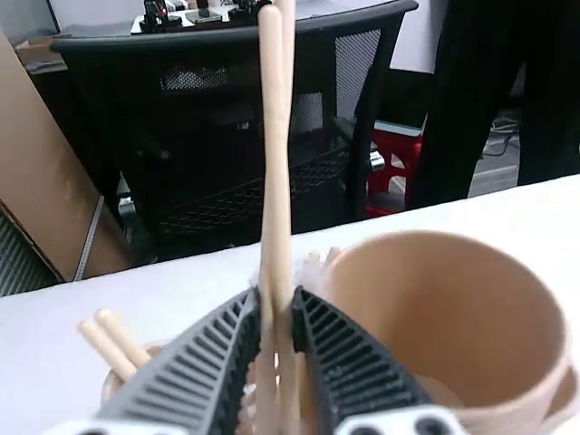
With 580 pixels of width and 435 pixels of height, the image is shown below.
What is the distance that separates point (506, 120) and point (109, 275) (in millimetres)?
2412

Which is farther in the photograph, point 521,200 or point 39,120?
point 39,120

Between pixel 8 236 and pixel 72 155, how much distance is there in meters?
0.490

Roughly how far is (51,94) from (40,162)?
0.356m

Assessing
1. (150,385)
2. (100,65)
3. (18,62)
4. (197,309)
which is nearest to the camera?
(150,385)

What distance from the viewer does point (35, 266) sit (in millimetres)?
1023

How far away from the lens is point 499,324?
0.512ft

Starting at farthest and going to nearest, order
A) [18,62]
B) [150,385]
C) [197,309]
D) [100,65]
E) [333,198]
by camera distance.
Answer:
[18,62] > [333,198] > [100,65] > [197,309] > [150,385]

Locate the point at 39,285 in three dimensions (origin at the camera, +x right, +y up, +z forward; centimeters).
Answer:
(-62.4, -16.5, 102.1)

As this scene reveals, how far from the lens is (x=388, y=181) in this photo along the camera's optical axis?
172.5cm

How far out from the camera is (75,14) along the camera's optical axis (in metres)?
1.694

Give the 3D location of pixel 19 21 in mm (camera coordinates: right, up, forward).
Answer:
(-886, 645, 1329)

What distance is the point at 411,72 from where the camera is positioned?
133.7cm

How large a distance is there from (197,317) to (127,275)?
10.7cm

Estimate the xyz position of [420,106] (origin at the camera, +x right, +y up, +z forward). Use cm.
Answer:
(42.6, 36.9, 134.8)

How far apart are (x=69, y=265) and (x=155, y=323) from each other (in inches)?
36.39

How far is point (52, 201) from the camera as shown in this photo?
1150mm

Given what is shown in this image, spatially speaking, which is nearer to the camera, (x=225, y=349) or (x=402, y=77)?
(x=225, y=349)

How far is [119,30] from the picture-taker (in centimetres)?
159.0

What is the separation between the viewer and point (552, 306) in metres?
0.130

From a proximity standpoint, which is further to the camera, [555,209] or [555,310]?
[555,209]

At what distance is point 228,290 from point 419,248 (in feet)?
0.875

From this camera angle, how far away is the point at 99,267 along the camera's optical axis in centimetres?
134.0
